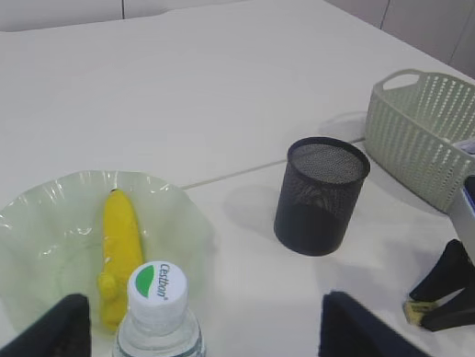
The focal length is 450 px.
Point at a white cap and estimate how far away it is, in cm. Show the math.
Position in the image: (158, 284)
Opposite edges: (158, 261), (158, 328)
Apparent span = 328 - 261 = 67 px
Physical span: about 3.5 cm
Distance = focal length * physical span / apparent span = 450 * 3.5 / 67 = 23.5 cm
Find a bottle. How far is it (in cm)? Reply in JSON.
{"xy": [158, 351], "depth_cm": 25.5}
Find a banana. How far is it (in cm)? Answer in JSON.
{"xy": [121, 246], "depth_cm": 44.3}
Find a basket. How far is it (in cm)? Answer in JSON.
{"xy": [440, 112], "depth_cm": 66.7}
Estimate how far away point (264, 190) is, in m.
0.580
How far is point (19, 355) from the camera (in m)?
0.087
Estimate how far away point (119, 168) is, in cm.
60.0
